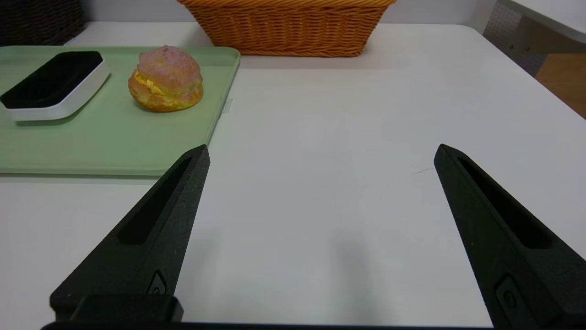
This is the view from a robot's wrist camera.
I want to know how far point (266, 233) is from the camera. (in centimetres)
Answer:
Its depth is about 21.9cm.
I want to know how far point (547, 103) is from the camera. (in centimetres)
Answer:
Its depth is about 35.6cm.
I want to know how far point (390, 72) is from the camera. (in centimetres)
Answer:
Its depth is about 41.5cm.
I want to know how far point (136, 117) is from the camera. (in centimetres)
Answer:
Its depth is about 33.0cm.
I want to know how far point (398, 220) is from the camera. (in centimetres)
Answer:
Its depth is about 22.8cm.
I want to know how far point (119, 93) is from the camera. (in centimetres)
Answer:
Its depth is about 36.7cm.
